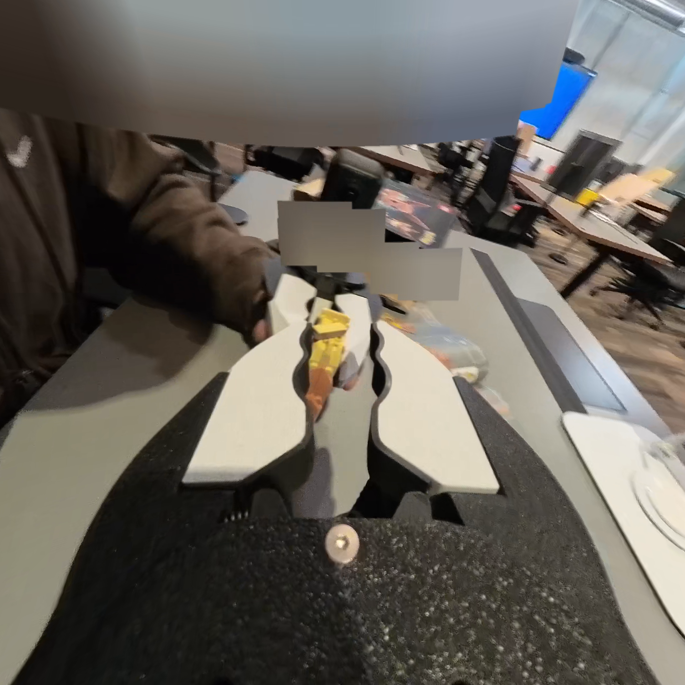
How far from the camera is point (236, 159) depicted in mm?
2824

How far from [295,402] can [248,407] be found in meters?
0.013

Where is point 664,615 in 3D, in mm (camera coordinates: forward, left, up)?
(248, -278, -235)

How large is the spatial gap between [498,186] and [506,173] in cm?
11.9

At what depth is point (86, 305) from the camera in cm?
30.9

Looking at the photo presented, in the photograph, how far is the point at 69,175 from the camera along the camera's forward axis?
0.262 meters

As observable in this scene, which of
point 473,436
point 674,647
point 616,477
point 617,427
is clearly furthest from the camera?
point 617,427

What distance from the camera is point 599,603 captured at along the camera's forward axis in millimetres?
47

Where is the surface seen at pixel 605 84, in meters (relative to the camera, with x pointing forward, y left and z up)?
(4.718, -4.325, 4.243)

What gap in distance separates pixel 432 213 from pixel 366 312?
0.466m

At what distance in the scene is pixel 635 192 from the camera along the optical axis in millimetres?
2149

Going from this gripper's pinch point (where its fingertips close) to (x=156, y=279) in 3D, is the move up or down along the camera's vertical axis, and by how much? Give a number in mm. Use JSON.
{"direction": "up", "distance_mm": 65}

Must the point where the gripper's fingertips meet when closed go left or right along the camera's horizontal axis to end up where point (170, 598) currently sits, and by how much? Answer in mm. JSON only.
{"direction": "left", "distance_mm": 25}

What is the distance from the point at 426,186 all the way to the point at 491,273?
163.99 inches

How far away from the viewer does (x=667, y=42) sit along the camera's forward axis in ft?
14.156

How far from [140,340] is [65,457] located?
0.392 feet

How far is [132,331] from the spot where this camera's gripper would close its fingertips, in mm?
266

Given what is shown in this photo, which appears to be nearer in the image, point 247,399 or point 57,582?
point 247,399

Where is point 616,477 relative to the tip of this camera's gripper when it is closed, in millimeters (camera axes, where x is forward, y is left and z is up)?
(188, -318, -165)

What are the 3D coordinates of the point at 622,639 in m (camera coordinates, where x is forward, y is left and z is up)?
(0.044, -0.043, -0.045)

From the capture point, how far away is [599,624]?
0.045m

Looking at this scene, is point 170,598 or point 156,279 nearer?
point 170,598

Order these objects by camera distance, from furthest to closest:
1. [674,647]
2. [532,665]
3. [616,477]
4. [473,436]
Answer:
[616,477] → [674,647] → [473,436] → [532,665]

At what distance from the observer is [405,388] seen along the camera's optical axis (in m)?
0.090

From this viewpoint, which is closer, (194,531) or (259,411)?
(194,531)

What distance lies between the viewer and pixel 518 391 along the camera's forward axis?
396 millimetres

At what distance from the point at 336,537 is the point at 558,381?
50.7cm
